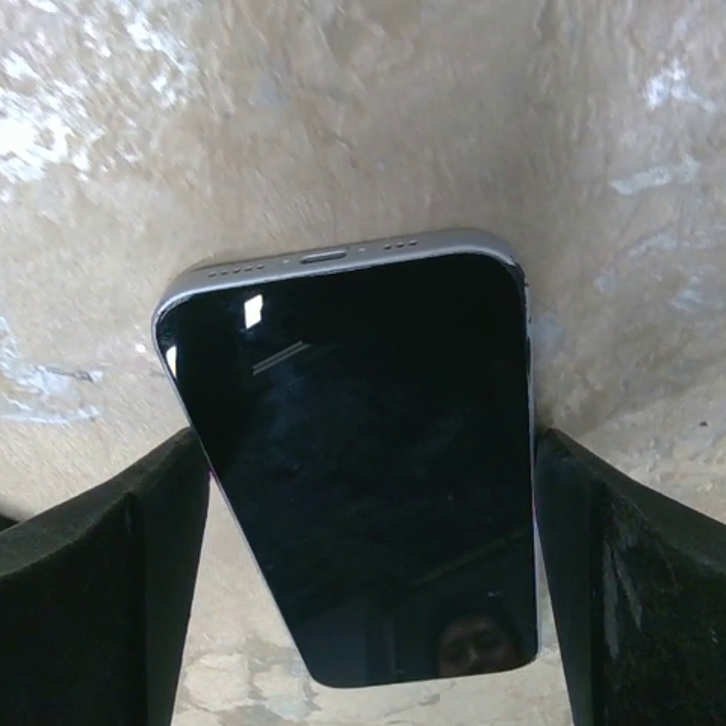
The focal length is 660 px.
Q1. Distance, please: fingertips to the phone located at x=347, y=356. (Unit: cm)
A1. 2.9

